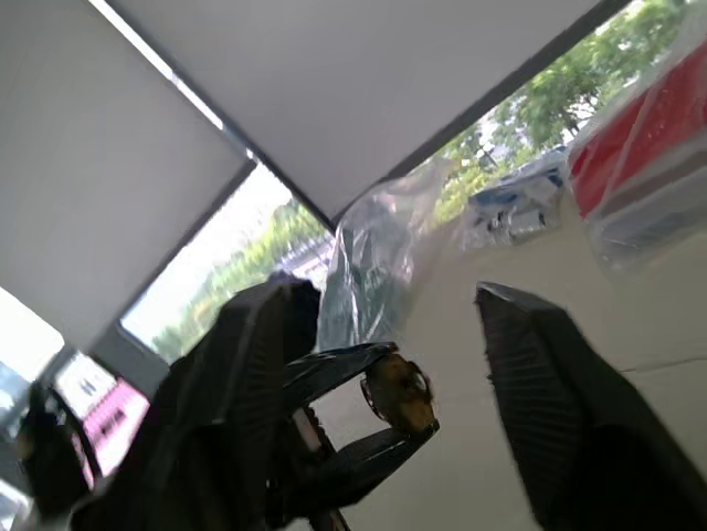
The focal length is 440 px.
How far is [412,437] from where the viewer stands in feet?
0.40

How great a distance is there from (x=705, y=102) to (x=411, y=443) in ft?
0.96

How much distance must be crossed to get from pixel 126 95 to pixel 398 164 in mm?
557

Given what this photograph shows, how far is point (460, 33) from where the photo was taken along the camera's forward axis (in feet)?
2.06

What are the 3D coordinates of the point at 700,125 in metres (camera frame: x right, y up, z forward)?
(0.219, 0.086, 0.266)

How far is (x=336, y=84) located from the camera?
729mm

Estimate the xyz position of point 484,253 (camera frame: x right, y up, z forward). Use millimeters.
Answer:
(158, 14, 502)

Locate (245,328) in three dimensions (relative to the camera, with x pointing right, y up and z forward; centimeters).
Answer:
(-1.7, -1.1, 7.4)

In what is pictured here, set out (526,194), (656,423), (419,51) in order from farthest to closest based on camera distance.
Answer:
(419,51), (526,194), (656,423)

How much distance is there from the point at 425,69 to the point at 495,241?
1.111ft

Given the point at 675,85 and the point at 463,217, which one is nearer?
the point at 675,85

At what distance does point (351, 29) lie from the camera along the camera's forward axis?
0.67m

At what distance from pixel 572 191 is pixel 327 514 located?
0.33 meters

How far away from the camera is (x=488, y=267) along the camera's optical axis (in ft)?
1.57

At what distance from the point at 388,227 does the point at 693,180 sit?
1.180 ft

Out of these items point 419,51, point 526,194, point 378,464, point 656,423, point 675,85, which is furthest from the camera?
point 419,51

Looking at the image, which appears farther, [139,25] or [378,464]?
[139,25]

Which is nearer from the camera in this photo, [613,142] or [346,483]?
[346,483]

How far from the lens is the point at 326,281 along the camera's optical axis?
2.067 feet

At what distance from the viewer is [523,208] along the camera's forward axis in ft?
1.48

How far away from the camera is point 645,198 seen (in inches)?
11.43

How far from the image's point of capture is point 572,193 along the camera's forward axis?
0.36m

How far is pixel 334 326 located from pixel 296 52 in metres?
0.46
